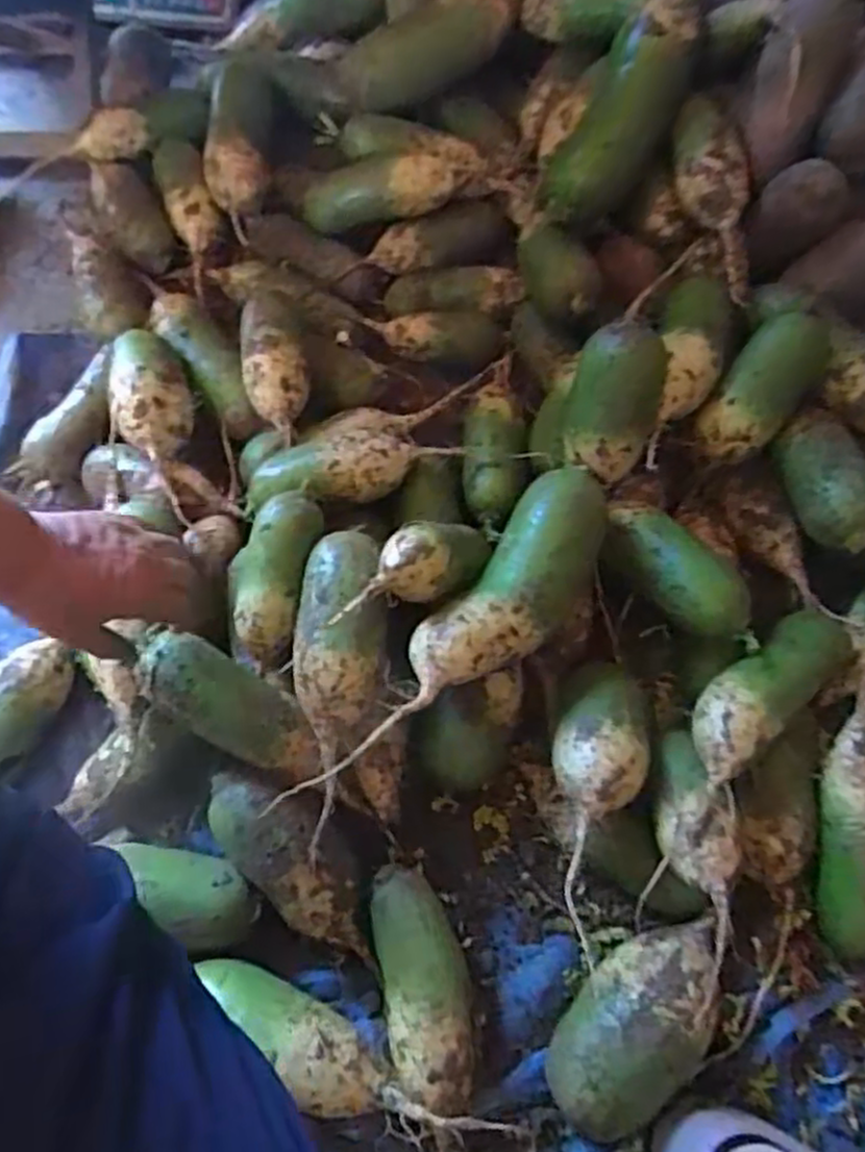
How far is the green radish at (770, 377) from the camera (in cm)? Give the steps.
Endpoints: (814, 313), (713, 460)
Physical size ≈ 14.8 cm
Size in the image = √((814 − 713)² + (460 − 313)²) = 178 px
Focal length ≈ 780 px
Depth = focal length × physical size ÷ size in the image = 780 × 14.8 ÷ 178 = 64.9 cm
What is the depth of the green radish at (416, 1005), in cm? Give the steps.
Endpoints: (408, 866), (444, 1117)
Physical size ≈ 18.2 cm
Size in the image = √((444 − 408)² + (1117 − 866)²) = 254 px
Depth = focal length × physical size ÷ size in the image = 780 × 18.2 ÷ 254 = 55.9 cm
